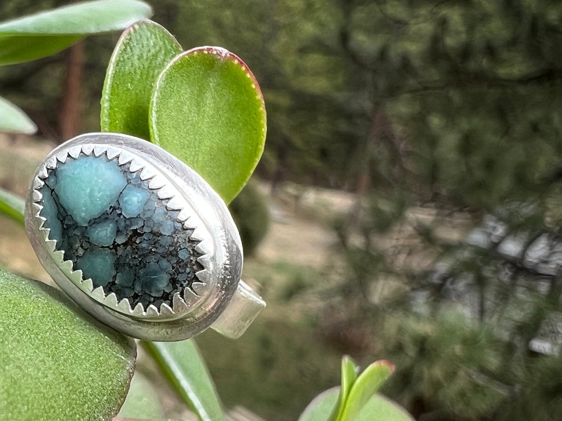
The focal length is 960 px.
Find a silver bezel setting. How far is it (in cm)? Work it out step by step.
Pixel: (192, 217)
Opposite edges: (55, 148), (221, 314)
Span in pixels = sqrt((221 - 55)**2 + (314 - 148)**2) = 235 px
Actual span ~ 2.0 cm
Distance from the camera = focal length * actual span / span in pixels = 960 * 2.0 / 235 = 8.2 cm
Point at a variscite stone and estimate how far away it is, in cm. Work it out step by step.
Pixel: (118, 231)
Opposite edges: (51, 170), (186, 288)
Span in pixels = sqrt((186 - 51)**2 + (288 - 170)**2) = 179 px
Actual span ~ 1.5 cm
Distance from the camera = focal length * actual span / span in pixels = 960 * 1.5 / 179 = 8.0 cm
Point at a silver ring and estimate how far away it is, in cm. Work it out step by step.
Pixel: (137, 238)
Opposite edges: (43, 162), (246, 326)
Span in pixels = sqrt((246 - 43)**2 + (326 - 162)**2) = 261 px
Actual span ~ 2.2 cm
Distance from the camera = focal length * actual span / span in pixels = 960 * 2.2 / 261 = 8.1 cm
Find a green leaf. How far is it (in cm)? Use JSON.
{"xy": [25, 36], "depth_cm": 12.3}
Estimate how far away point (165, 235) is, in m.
0.081
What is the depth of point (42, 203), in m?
0.085
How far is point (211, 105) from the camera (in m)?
0.090
